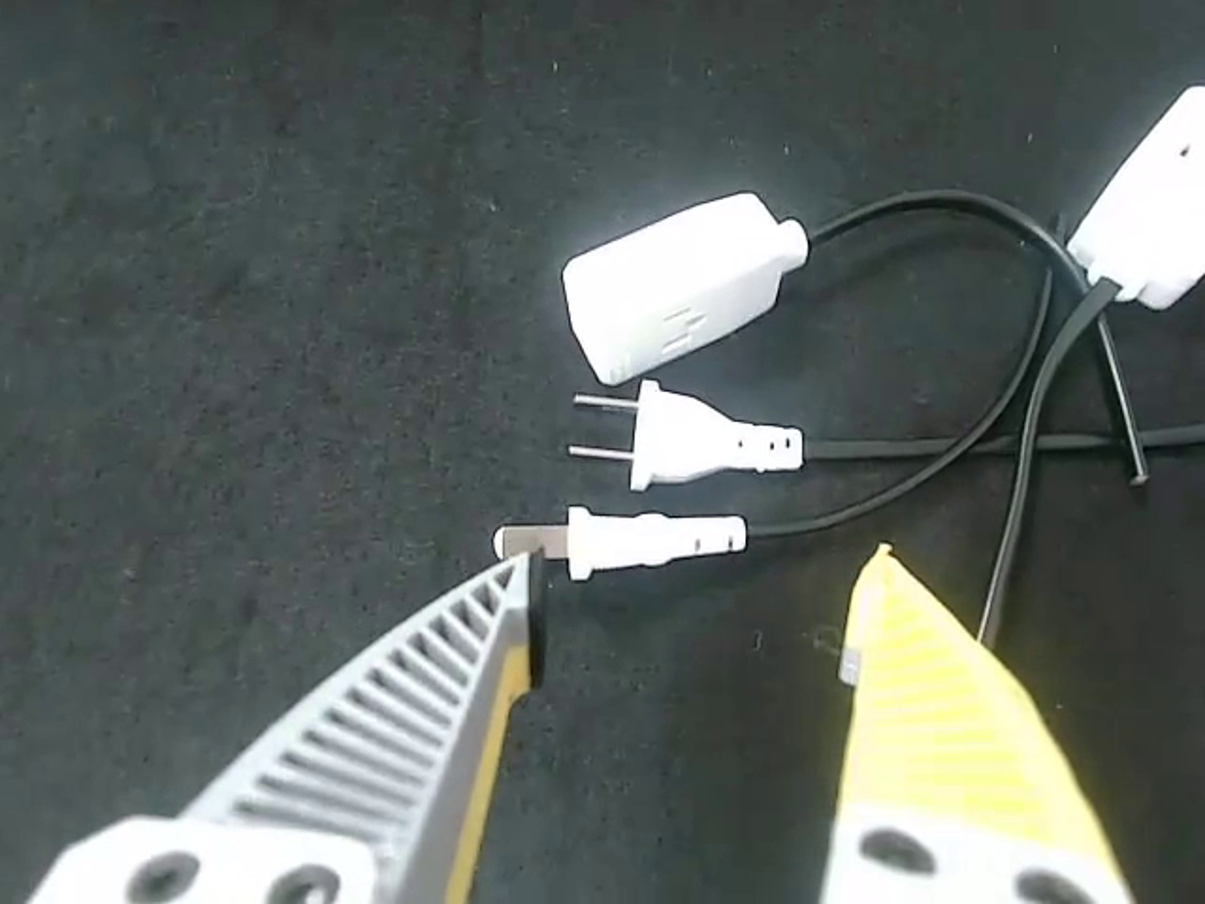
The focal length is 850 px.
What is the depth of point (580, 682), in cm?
18.3
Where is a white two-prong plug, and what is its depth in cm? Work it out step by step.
Pixel: (684, 441)
Endpoints: (679, 395), (690, 479)
Apparent size = sqrt((690 - 679)**2 + (479 - 395)**2) = 85 px
Actual size ~ 1.9 cm
Distance from the camera = focal length * actual size / apparent size = 850 * 1.9 / 85 = 19.0 cm
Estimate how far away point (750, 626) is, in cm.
18.5
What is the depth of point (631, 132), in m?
0.24
